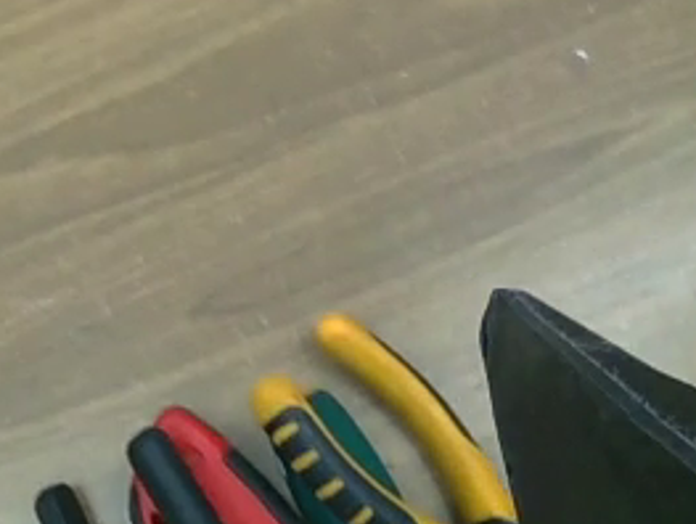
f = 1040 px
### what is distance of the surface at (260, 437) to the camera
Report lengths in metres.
0.321 m

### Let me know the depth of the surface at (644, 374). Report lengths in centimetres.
11.3 cm

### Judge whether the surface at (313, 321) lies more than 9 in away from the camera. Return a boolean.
True

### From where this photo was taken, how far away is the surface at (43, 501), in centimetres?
29.7 cm

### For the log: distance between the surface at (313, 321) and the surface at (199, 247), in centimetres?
4.4 cm

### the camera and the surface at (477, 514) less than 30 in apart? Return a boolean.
True

